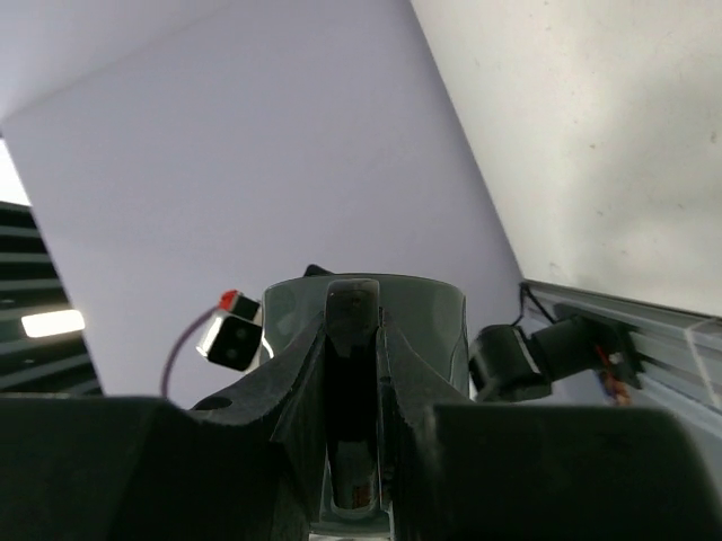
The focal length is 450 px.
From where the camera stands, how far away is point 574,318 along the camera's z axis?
526 mm

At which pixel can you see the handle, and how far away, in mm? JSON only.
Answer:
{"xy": [351, 310], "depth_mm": 125}

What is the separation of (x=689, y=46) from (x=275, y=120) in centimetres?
74.2

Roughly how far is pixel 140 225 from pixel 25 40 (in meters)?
0.35

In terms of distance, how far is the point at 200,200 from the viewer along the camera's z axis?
87.4cm

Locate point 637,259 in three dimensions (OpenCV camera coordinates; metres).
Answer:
(0.218, -0.007, 0.358)

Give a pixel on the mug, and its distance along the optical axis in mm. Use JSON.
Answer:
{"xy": [423, 316], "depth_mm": 159}

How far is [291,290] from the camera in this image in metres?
0.17

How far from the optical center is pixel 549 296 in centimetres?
63.2

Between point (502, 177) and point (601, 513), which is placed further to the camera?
point (502, 177)

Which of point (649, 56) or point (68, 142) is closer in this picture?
point (649, 56)

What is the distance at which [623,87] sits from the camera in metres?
0.29

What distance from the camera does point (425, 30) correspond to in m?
0.76

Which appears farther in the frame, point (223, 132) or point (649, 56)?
point (223, 132)

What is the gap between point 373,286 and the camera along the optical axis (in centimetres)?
13.2

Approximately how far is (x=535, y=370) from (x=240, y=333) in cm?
31.8

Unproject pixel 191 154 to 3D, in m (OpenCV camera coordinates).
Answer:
(-0.354, -0.224, 0.874)

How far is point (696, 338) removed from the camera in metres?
0.32

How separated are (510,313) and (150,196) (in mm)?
737
